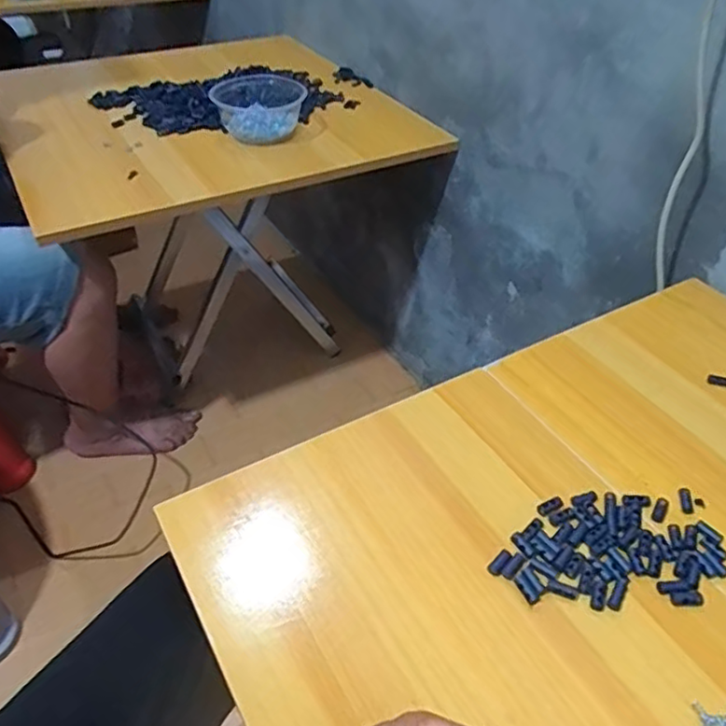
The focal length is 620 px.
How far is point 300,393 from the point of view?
122.1 centimetres

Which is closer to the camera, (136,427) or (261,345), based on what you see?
(136,427)

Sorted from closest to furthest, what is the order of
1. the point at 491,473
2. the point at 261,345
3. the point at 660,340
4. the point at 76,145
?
the point at 491,473 → the point at 660,340 → the point at 76,145 → the point at 261,345

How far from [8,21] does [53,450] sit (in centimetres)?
144.1

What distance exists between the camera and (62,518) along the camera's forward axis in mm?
1042

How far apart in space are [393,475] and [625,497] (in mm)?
169

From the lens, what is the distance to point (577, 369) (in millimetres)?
555

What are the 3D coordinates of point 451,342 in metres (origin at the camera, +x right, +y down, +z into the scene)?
(0.160, -0.038, 1.123)

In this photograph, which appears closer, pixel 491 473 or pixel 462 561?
pixel 462 561

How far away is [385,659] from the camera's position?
0.366 metres

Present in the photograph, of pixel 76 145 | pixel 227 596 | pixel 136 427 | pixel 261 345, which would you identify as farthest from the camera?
pixel 261 345

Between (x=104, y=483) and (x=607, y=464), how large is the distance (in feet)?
2.839

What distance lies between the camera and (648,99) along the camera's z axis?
672 millimetres

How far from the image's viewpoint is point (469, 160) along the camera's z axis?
930mm

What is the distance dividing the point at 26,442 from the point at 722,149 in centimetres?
108.9

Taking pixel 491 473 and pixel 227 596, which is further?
pixel 491 473

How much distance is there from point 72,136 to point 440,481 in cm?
79.8

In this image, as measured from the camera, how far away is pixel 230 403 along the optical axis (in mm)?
1185

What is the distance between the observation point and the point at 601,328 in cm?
60.0

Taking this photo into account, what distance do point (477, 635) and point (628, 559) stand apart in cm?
11.9

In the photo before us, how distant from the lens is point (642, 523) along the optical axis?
0.435 m

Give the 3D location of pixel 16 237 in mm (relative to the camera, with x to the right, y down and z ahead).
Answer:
(-445, -161, 796)

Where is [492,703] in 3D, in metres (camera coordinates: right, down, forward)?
(0.073, 0.193, 0.352)
